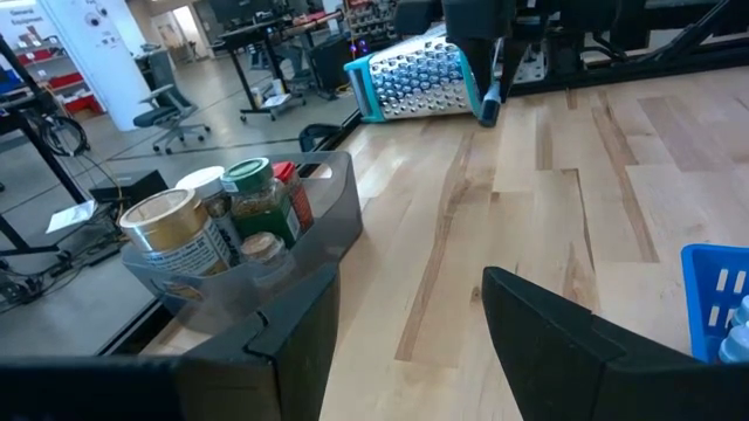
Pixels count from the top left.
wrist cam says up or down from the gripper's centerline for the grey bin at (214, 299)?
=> down
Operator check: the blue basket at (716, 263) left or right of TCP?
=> right
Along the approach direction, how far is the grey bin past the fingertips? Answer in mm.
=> 145
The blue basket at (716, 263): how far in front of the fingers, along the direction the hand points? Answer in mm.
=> 87
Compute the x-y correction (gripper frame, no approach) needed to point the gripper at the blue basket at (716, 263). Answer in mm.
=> right: 174 / down: 40
